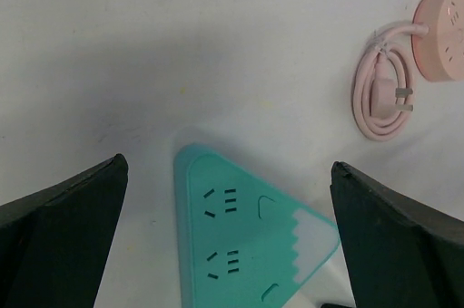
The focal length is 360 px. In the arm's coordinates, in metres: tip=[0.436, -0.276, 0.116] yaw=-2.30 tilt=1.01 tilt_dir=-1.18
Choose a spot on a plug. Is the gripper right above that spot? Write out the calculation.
Plug: pixel (385, 91)
Going straight down, the gripper lands at: (147, 149)
Error right in the picture ≈ 0.202 m
Error up in the picture ≈ 0.047 m
Picture right, in the arm's axes = (cos(yaw), sin(yaw)) = (cos(-2.30), sin(-2.30)) = (-0.666, -0.746)
Picture up, in the arm's axes = (-sin(yaw), cos(yaw)) = (0.746, -0.666)
Move = error right × picture right + error up × picture up = 0.202 × (-0.666, -0.746) + 0.047 × (0.746, -0.666) = (-0.099, -0.182) m
New position = tip + move = (0.436, -0.276) + (-0.099, -0.182) = (0.337, -0.458) m
Length of the move = √((-0.099)² + (-0.182)²) = 0.207 m
Lined up (within 0.02 m)? 0.207 ≥ 0.02, so no
